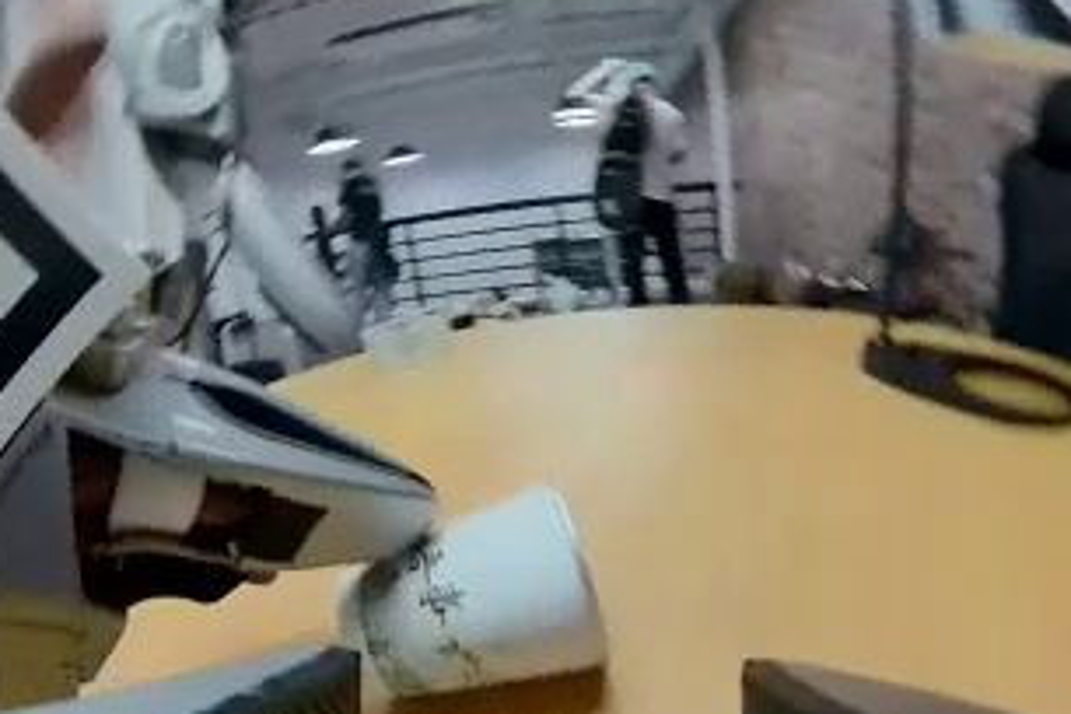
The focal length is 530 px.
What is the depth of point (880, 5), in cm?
180.3
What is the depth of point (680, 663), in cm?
20.0
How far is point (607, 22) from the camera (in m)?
4.208
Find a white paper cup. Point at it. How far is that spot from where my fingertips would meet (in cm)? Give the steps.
Where the fingertips would meet: at (513, 644), depth ≈ 10.7 cm
White paper cup: at (481, 589), depth ≈ 16.9 cm
Ahead = object depth - fingertip depth = 16.9 - 10.7 = 6.2 cm
Right of the fingertips ≈ -1.5 cm
Down from the fingertips ≈ 1.1 cm
Distance = √(ahead² + right² + down²) = √(6.2² + (-1.5)² + 1.1²) = 6.5 cm
